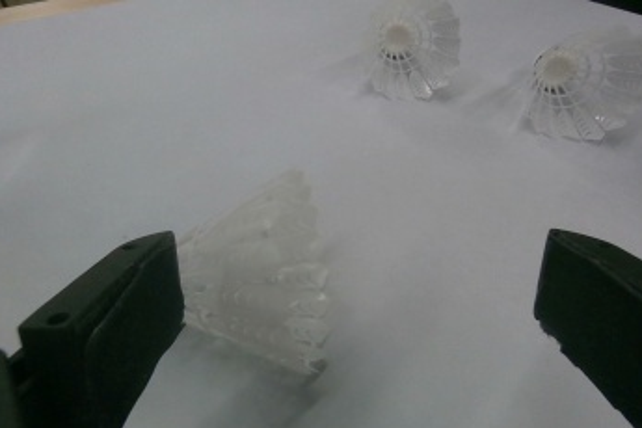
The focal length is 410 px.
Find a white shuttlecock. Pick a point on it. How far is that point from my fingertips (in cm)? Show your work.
Where the fingertips would meet: at (352, 250), depth ≈ 11.4 cm
White shuttlecock: at (592, 69), depth ≈ 24.1 cm
Forward = object depth - fingertip depth = 24.1 - 11.4 = 12.7 cm
Right of the fingertips ≈ 15.5 cm
Down from the fingertips ≈ -10.0 cm
Straight-line distance = sqrt(forward^2 + right^2 + down^2) = sqrt(12.7^2 + 15.5^2 + (-10.0)^2) = 22.4 cm
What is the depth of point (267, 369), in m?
0.139
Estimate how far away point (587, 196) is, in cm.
21.0
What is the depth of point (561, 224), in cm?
19.5
